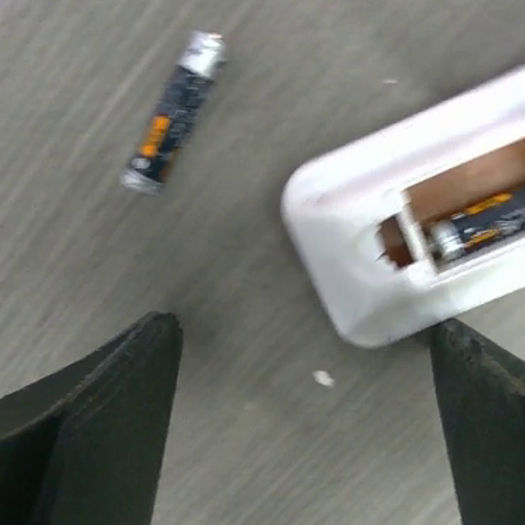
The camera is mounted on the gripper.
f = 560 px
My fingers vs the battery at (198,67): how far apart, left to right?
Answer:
2.5 cm left
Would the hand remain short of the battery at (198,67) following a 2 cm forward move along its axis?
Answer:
Yes
